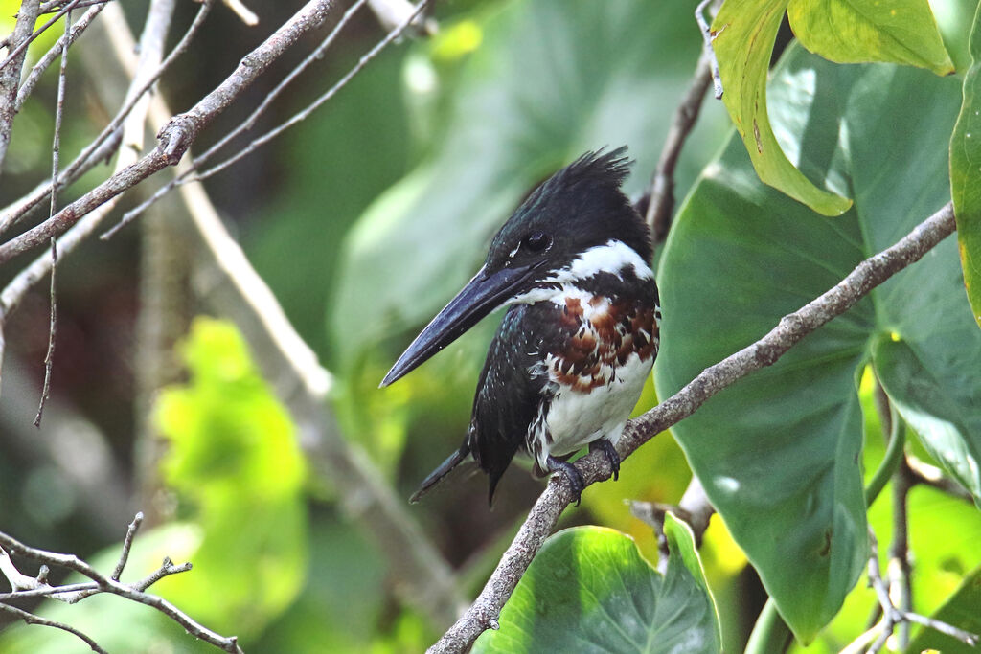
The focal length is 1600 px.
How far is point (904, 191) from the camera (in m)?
0.653
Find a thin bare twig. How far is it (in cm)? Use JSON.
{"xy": [52, 210], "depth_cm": 54.8}
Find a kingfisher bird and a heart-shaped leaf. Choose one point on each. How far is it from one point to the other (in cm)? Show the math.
Kingfisher bird: pixel (555, 327), depth: about 67.4 cm
Heart-shaped leaf: pixel (792, 263), depth: about 66.2 cm
Difference across the image: about 10.2 cm
Depth difference = 67.4 - 66.2 = 1.2 cm
Distance = sqrt(difference across the image^2 + depth difference^2) = sqrt(10.2^2 + 1.2^2) = 10.3 cm
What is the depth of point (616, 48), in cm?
91.3
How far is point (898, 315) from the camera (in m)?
0.647
